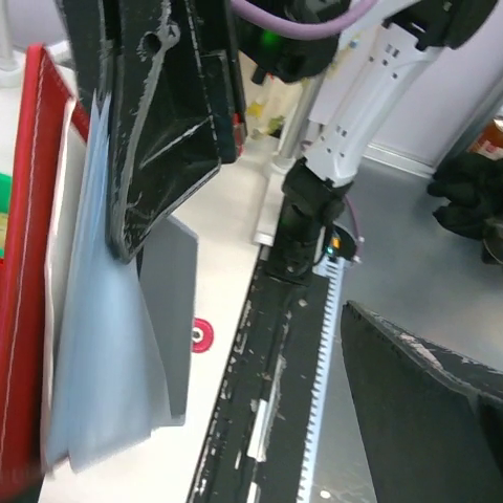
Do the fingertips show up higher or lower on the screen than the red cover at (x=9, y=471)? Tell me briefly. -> The fingertips are higher in the shot.
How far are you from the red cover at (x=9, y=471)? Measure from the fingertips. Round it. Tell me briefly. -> Looks like 7 centimeters.
